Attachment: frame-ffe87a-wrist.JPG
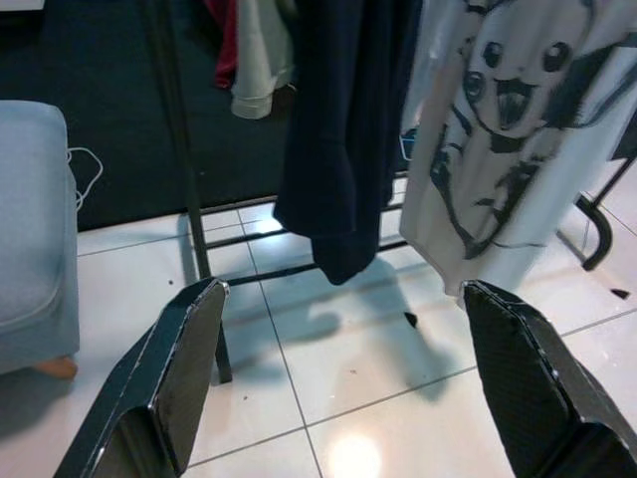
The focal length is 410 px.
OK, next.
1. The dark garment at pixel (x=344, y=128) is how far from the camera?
~49.4 cm
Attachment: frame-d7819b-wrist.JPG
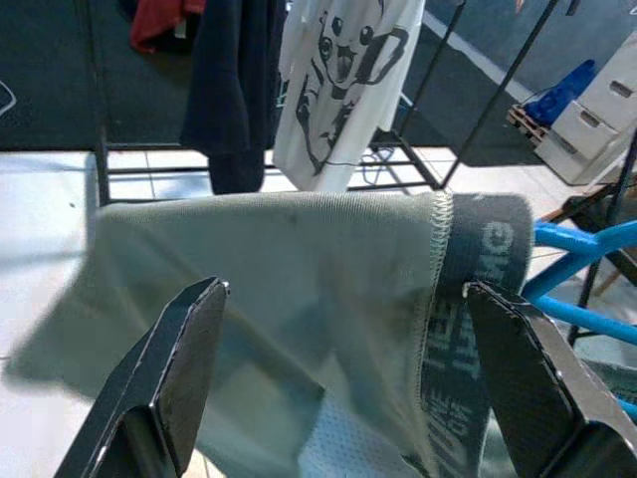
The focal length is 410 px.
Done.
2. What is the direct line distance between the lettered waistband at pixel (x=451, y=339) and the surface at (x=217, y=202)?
~8.5 cm
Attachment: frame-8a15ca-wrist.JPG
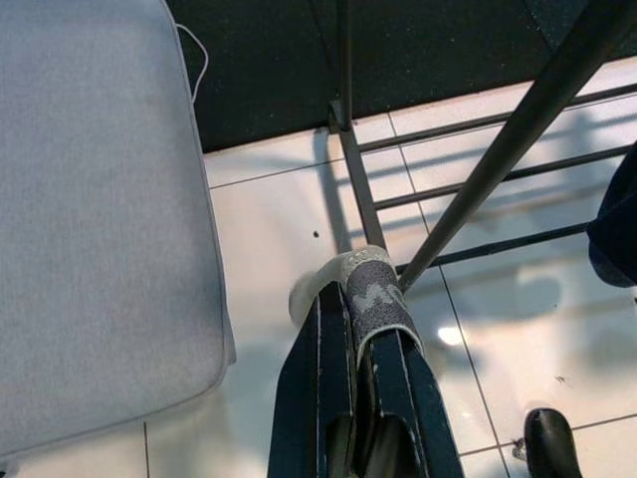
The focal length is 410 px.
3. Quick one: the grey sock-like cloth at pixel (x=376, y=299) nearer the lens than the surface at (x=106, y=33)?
yes
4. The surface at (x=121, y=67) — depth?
~45.6 cm
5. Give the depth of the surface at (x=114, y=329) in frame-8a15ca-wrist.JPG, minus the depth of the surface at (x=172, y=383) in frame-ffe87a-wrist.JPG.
27.8 cm
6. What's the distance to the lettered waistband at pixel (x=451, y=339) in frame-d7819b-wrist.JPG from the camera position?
~11.6 cm
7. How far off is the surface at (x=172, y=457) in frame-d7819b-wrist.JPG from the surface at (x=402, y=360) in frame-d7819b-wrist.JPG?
~7.5 cm
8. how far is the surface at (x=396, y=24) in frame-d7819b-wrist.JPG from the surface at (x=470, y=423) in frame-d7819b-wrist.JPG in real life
~70.0 cm
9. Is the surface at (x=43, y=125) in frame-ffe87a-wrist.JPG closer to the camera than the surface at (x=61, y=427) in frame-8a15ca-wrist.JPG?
no
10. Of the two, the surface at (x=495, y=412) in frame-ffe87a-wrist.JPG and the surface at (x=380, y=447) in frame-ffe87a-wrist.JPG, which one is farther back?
the surface at (x=380, y=447) in frame-ffe87a-wrist.JPG
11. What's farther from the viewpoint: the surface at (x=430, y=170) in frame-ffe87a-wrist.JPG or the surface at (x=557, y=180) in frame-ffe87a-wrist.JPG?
the surface at (x=430, y=170) in frame-ffe87a-wrist.JPG
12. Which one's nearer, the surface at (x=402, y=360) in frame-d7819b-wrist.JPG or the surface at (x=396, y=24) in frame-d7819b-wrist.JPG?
the surface at (x=402, y=360) in frame-d7819b-wrist.JPG
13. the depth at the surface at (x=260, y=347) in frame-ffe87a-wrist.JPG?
~88.3 cm
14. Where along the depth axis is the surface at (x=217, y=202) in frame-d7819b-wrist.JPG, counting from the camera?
~13.5 cm
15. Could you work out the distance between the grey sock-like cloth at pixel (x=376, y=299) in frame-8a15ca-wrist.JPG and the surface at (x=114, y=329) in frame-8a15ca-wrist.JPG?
~33.3 cm
